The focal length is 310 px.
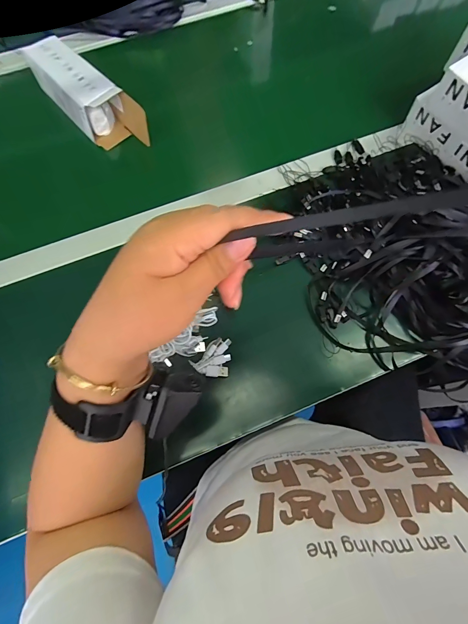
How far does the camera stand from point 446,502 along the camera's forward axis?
7.59 inches

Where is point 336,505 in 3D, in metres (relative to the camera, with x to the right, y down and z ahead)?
(0.064, 0.121, 0.197)

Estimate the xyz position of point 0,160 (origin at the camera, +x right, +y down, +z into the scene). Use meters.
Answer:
(-0.602, -0.390, 0.812)

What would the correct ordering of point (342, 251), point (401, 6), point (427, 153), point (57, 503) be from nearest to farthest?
point (57, 503) < point (342, 251) < point (427, 153) < point (401, 6)

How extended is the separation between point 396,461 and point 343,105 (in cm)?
105.2

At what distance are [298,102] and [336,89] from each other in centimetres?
11.3

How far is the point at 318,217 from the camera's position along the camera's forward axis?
438mm

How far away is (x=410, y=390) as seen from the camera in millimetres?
580

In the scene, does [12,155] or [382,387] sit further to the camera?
[12,155]

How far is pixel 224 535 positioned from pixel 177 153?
3.784 feet

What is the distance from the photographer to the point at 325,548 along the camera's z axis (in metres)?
0.17

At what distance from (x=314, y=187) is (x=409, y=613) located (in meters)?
0.46

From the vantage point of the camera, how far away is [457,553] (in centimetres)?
16.8

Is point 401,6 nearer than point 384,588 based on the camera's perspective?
No

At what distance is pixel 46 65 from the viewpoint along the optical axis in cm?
49.2

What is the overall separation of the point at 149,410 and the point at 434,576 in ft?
0.62

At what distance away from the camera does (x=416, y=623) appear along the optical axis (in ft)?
0.47

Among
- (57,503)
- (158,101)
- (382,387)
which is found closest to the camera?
(57,503)

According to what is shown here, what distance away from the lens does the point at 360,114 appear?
3.149 ft

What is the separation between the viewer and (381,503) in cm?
19.6

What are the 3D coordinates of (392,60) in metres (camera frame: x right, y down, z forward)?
(0.429, -0.678, 0.850)

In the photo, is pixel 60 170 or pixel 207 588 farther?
pixel 60 170

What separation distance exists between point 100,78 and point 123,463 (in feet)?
1.75
